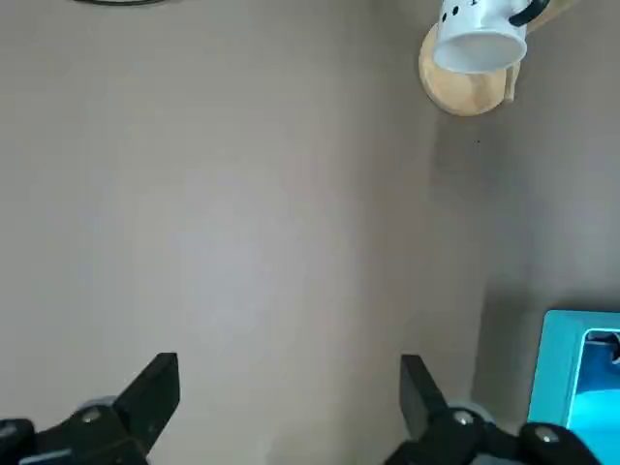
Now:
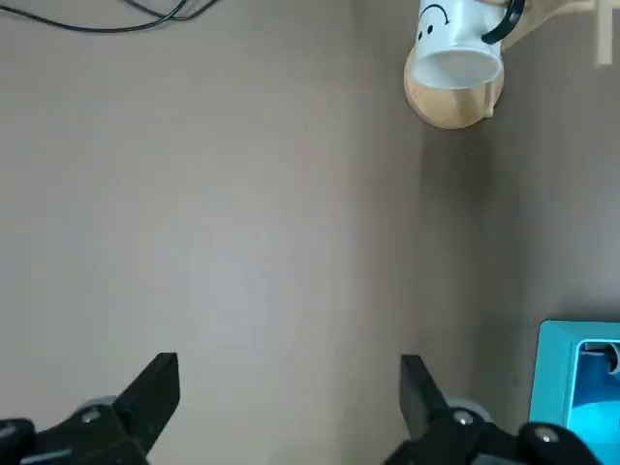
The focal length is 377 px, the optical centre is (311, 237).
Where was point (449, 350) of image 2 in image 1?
[455, 338]
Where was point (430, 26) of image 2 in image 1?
[456, 7]
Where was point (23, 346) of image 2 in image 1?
[26, 327]
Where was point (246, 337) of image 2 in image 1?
[252, 322]
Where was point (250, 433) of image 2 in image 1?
[254, 416]
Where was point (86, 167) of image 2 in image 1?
[91, 145]
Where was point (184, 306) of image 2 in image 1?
[190, 290]
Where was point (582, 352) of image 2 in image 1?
[586, 341]
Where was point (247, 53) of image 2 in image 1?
[259, 31]
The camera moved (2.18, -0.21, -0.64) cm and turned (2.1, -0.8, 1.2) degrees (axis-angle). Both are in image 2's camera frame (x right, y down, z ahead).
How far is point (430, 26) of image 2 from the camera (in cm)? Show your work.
Match in image 1: (456, 7)
Lens distortion: small
With the camera's turn undone = (456, 7) rotated by (-2.1, 0.8, -1.2) degrees = (454, 21)
Parallax in x = 454 - 430 = 24 px
Pixels from centre = 454 - 311 = 143 px
Depth = (focal length * move right - pixels from centre * move ahead) / parallax = (377 * 2.18 - 143 * (-0.64)) / 24 = (821.86 - (-91.52)) / 24 = 913.38 / 24 = 38.1 cm
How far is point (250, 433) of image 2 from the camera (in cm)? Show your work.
Match in image 1: (254, 416)
Lens distortion: small
With the camera's turn undone = (254, 416) rotated by (-2.1, 0.8, -1.2) degrees = (262, 434)
Parallax in x = 262 - 250 = 12 px
Pixels from centre = 262 - 311 = -49 px
Depth = (focal length * move right - pixels from centre * move ahead) / parallax = (377 * 2.18 - (-49) * (-0.64)) / 12 = (821.86 - 31.36) / 12 = 790.5 / 12 = 65.9 cm
